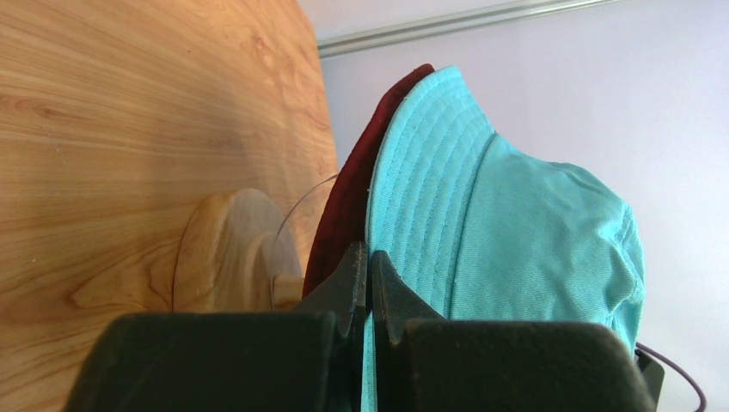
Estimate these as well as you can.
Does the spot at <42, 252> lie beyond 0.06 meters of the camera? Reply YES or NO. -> YES
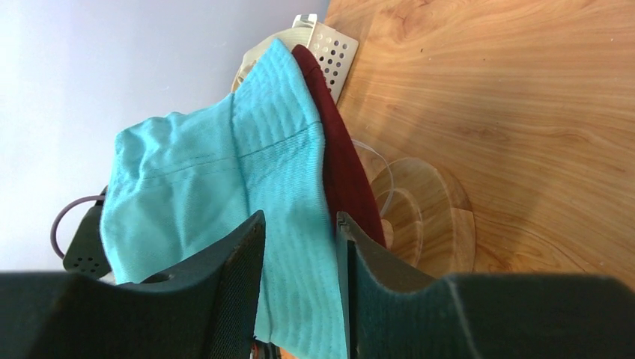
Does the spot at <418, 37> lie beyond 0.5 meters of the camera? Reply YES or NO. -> NO
